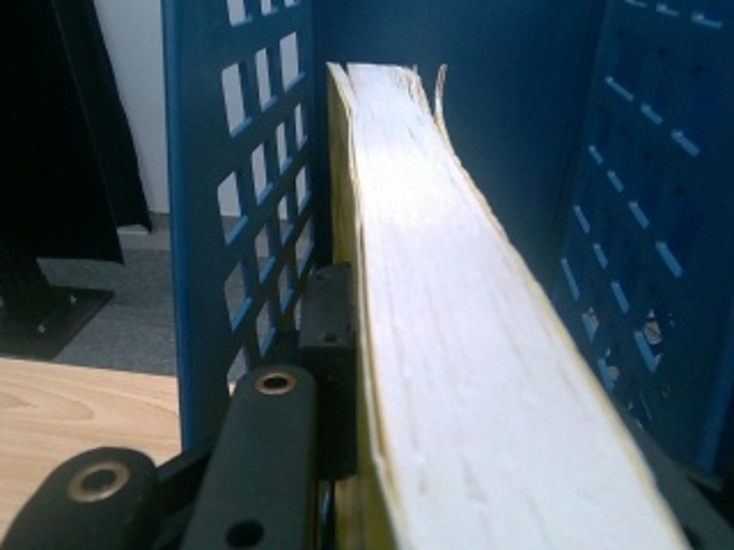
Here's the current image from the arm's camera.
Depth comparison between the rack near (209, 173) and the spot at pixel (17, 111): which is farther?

spot at pixel (17, 111)

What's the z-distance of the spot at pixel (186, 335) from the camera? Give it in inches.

3.4

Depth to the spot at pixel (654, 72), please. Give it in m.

0.105

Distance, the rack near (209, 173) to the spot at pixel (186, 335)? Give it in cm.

2.9

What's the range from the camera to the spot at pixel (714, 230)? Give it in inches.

3.0

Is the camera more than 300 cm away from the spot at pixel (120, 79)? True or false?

false

